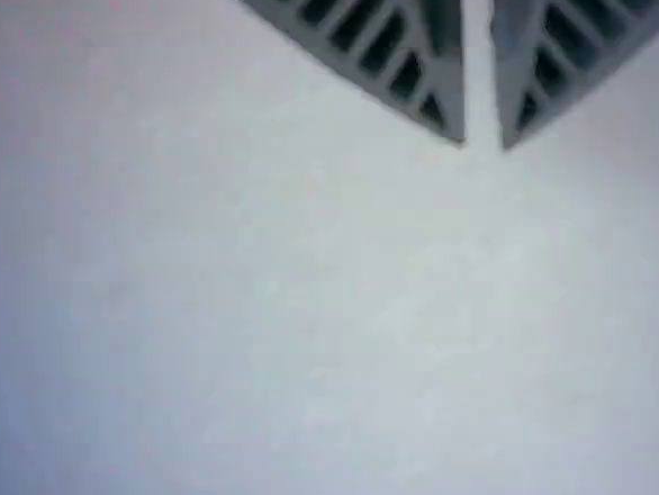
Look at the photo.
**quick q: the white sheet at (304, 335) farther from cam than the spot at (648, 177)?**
No

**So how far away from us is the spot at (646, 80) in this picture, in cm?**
Approx. 20.9 centimetres

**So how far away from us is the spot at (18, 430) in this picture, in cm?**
Approx. 15.1 centimetres

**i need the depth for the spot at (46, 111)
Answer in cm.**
Approx. 18.5 centimetres

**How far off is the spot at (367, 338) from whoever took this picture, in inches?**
Approx. 6.7 inches

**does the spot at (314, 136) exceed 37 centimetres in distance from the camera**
No

